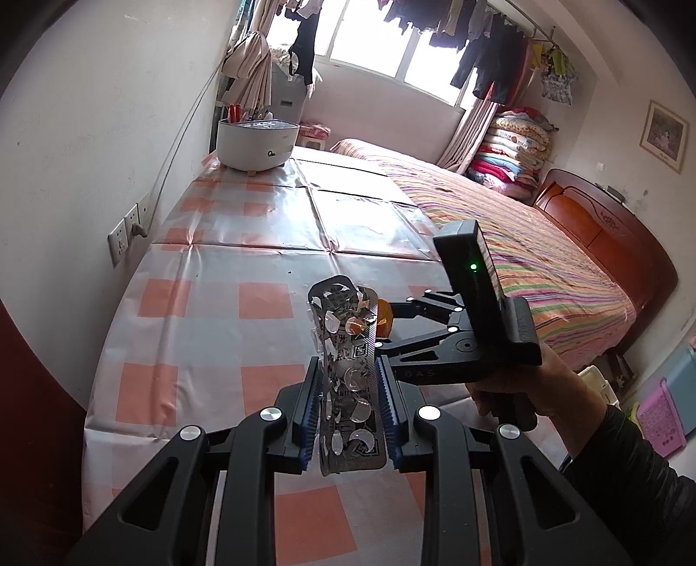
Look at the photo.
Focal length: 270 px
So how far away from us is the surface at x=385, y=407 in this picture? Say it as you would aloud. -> Nine centimetres
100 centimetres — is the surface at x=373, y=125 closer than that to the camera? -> No
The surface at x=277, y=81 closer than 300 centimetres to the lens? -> Yes
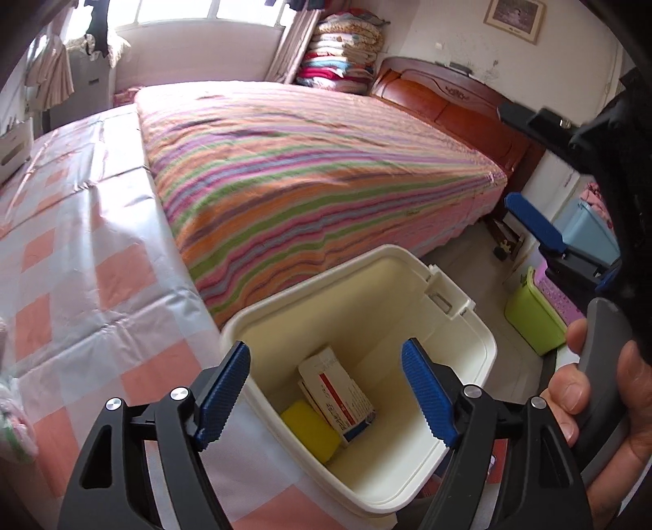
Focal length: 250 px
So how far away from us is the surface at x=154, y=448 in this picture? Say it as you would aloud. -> Nine centimetres
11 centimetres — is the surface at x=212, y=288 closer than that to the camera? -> No
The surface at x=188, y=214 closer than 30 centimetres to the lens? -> Yes
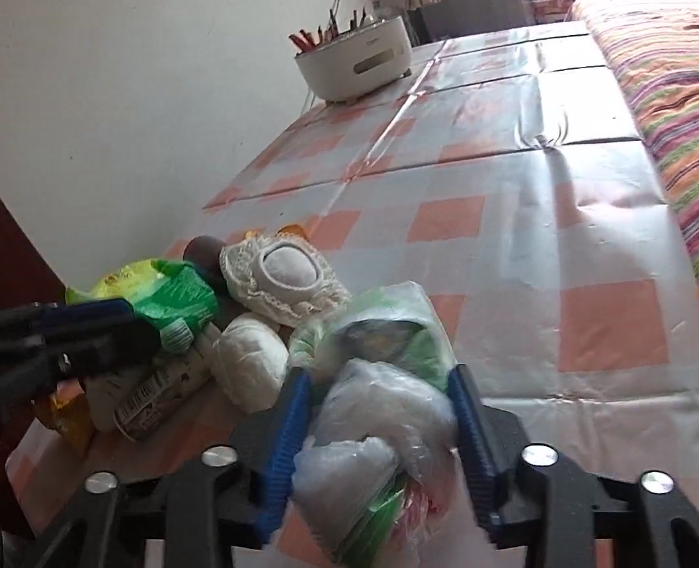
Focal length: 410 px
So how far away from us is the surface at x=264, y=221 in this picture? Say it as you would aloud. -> Forty-three centimetres
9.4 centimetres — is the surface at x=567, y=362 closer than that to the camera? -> No
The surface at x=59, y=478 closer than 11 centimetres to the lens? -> No
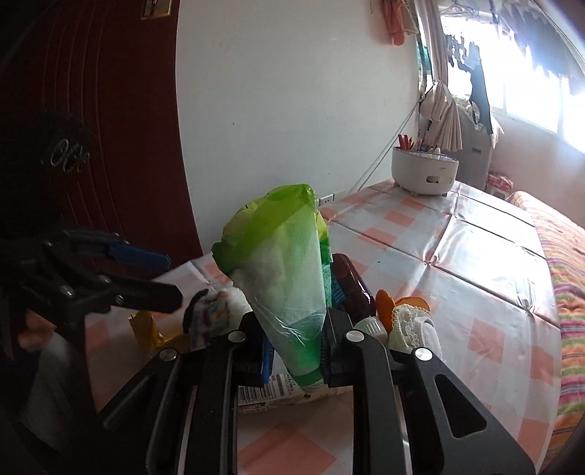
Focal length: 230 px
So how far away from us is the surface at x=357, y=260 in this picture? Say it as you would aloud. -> Thirty-two centimetres
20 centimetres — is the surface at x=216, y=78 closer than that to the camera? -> No
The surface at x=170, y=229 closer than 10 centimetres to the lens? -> No
